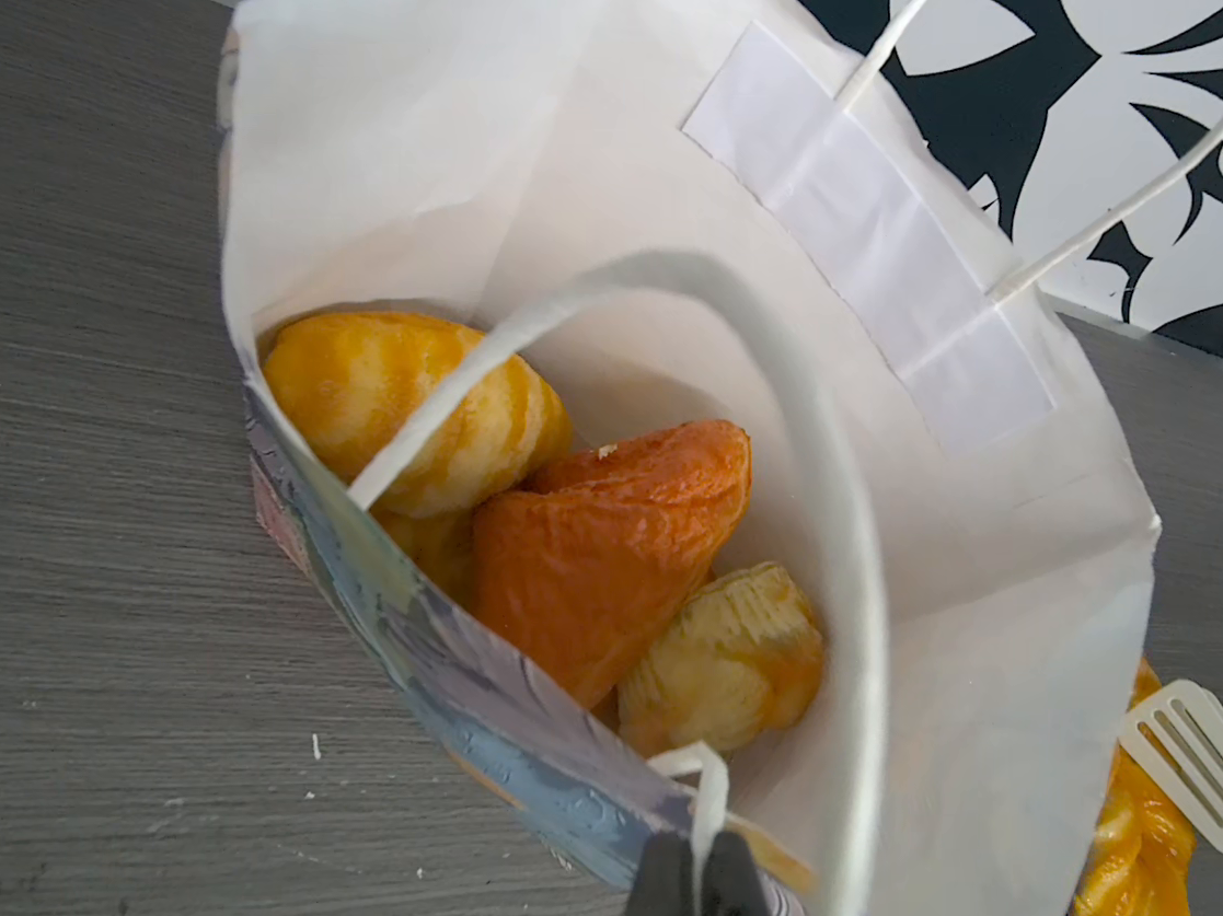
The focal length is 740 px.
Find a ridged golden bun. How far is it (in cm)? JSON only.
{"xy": [720, 658], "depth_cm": 25.4}
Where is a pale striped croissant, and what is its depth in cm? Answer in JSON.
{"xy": [408, 404], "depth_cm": 22.0}
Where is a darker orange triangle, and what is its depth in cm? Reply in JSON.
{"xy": [595, 552], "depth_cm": 23.5}
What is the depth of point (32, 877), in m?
0.269
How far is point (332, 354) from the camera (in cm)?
20.6
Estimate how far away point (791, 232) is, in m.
0.221
